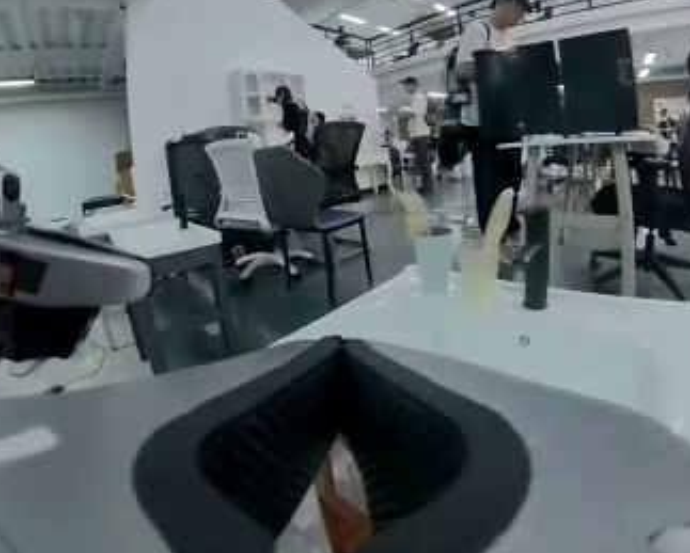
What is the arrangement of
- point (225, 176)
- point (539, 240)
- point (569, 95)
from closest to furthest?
point (539, 240) < point (569, 95) < point (225, 176)

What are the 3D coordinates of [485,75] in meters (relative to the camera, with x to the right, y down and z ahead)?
(0.714, -0.951, 1.292)

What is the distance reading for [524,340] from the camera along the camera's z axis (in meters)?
0.468

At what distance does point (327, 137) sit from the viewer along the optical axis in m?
1.955

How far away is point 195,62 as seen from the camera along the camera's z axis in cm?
263.1

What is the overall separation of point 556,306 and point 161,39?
332.3cm

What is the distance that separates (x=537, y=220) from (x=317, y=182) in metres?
1.053

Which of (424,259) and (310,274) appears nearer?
(424,259)

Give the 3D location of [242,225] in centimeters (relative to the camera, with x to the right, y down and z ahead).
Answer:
(-60.5, -28.5, 183.2)

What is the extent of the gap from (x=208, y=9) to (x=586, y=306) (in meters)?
4.046

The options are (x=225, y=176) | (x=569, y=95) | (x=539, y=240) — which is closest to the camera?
(x=539, y=240)

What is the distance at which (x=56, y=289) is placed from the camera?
139mm

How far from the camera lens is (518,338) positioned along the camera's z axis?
1.567 ft

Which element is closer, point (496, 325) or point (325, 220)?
point (496, 325)

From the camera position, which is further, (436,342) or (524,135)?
(524,135)

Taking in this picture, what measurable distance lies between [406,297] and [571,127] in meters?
1.297

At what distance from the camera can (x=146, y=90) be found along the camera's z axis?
2.155 meters

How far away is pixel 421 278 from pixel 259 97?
3.595 m

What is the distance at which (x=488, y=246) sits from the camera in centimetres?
55.9

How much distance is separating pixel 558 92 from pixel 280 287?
1.837 meters

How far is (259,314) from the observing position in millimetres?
1676

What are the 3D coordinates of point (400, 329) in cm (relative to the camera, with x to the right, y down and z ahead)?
(9.2, 9.1, 55.0)

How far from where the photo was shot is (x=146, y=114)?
2214mm
